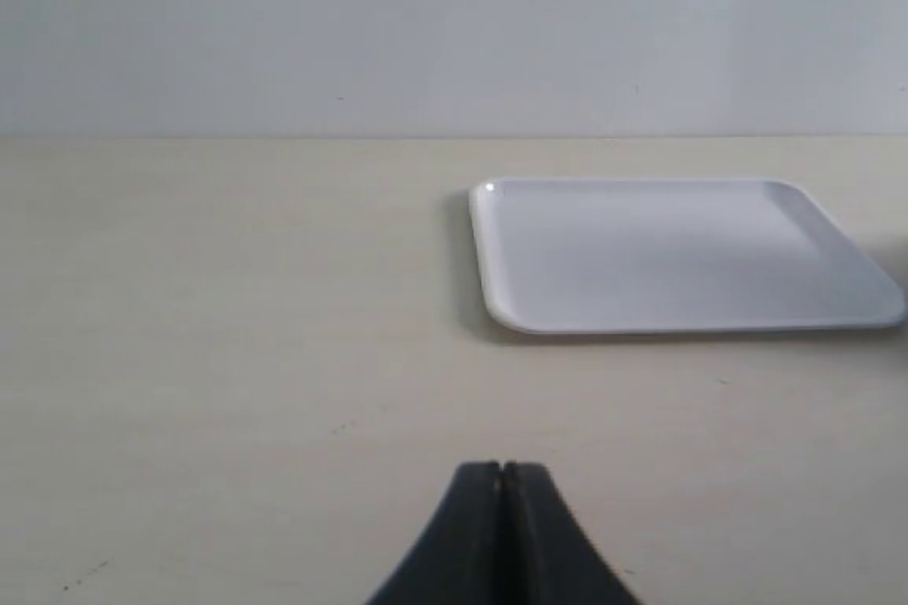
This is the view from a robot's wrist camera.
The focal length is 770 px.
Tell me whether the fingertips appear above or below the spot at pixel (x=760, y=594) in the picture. Above.
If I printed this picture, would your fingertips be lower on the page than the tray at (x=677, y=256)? Yes.
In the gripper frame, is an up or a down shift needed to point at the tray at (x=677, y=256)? Down.
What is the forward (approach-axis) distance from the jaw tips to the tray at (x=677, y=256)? 397 millimeters.
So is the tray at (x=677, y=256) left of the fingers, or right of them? Right.
